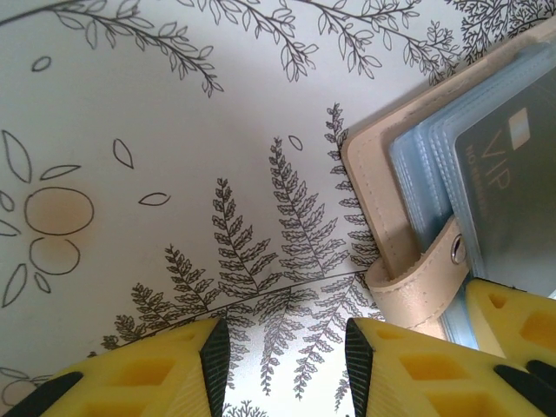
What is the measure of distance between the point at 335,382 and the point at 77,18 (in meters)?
0.12

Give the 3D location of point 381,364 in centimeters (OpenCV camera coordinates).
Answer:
(1.9, 3.0, 6.4)

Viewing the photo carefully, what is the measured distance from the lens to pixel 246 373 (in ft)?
0.33

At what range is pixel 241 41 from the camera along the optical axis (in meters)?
0.08

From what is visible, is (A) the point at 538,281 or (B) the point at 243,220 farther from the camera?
(A) the point at 538,281

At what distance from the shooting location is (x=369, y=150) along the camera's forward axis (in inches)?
3.94

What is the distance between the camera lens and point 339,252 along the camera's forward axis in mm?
105

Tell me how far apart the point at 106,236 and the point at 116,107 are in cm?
2.9

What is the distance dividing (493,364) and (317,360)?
0.06m

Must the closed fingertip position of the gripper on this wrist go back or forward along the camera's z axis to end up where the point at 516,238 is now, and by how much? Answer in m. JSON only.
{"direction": "forward", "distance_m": 0.022}

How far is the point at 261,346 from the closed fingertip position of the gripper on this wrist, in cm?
1.2

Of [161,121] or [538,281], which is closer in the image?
[161,121]

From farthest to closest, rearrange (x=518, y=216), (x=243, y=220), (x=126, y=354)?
(x=518, y=216)
(x=243, y=220)
(x=126, y=354)

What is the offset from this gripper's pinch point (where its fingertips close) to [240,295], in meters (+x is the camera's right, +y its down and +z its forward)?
(-0.013, -0.010, 0.001)

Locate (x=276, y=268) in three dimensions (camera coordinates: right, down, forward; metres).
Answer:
(-0.001, 0.017, 0.097)

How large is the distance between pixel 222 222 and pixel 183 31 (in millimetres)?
46

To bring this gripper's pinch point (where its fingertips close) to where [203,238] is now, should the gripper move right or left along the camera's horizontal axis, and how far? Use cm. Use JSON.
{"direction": "left", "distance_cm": 2.2}

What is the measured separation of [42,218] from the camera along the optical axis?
2.81 inches

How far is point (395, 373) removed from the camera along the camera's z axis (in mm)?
61

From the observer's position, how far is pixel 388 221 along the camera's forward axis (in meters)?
0.11

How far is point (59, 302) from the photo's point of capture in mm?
76

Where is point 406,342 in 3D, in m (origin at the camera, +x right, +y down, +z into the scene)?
(0.027, 0.029, 0.072)

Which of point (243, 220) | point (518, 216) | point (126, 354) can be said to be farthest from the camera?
point (518, 216)

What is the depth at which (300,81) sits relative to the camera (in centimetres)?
8.8

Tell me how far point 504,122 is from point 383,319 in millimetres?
74

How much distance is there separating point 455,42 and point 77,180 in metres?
0.12

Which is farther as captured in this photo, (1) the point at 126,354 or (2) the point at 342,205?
(2) the point at 342,205
